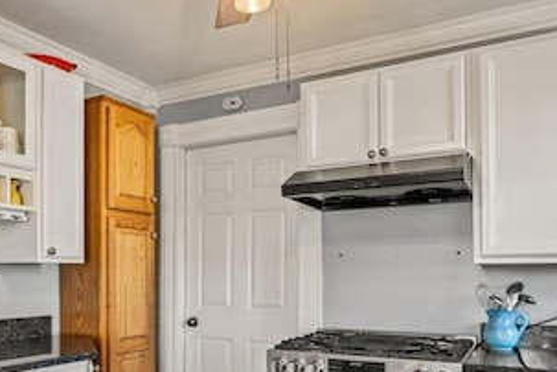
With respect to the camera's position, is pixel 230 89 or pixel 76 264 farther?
pixel 230 89

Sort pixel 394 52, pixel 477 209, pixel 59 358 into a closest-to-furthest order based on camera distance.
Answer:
pixel 59 358 < pixel 477 209 < pixel 394 52

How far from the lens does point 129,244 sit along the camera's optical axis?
322 centimetres

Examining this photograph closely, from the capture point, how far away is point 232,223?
3.72 metres

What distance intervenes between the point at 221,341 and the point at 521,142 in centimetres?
200

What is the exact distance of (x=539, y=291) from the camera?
2.95 m

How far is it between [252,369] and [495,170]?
1.77m

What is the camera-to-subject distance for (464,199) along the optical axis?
313 centimetres

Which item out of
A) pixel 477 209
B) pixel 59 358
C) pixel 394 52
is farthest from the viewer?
pixel 394 52

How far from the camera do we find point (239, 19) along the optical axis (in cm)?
216

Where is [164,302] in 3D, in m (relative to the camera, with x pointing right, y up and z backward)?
(-0.76, -0.77, -3.73)

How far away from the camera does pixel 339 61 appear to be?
3.54m

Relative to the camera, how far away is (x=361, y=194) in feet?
9.76

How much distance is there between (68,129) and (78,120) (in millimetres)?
84

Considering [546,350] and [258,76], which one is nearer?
[546,350]

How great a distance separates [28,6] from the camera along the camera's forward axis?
2.73 metres

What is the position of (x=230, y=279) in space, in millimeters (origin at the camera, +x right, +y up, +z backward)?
(-312, -595, -3679)

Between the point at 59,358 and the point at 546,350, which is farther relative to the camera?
the point at 546,350

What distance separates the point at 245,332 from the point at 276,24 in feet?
5.88

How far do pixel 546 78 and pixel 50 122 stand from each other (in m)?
2.19

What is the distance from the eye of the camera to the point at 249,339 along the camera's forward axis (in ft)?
11.7

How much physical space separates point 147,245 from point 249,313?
77 centimetres

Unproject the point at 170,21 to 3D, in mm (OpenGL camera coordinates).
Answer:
(-561, 821, -2992)
